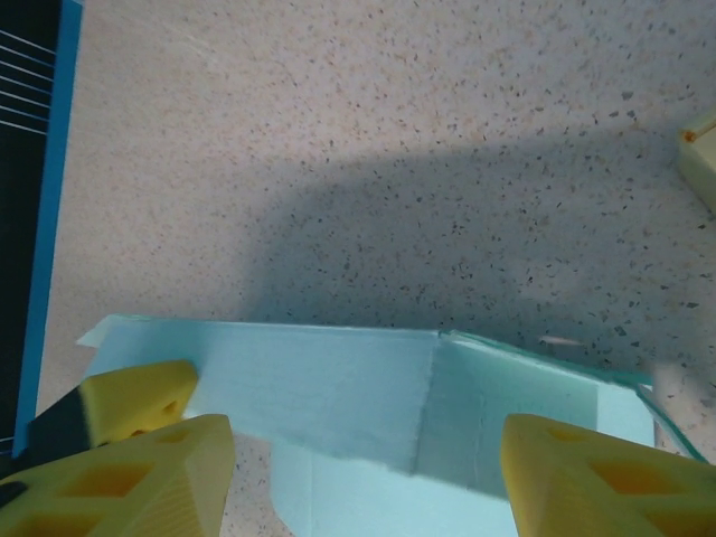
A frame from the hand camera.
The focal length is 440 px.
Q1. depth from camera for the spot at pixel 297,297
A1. The depth is 30.4 centimetres.

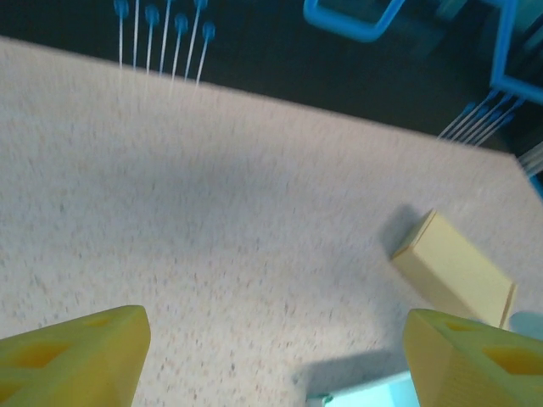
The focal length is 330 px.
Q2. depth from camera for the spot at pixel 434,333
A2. The depth is 7.7 centimetres.

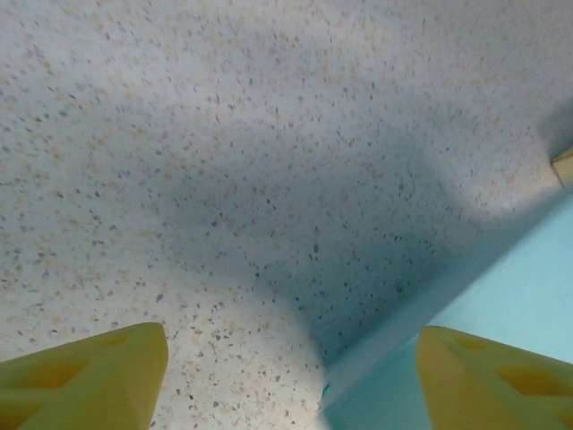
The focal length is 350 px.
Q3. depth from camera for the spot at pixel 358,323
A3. The depth is 21.5 centimetres.

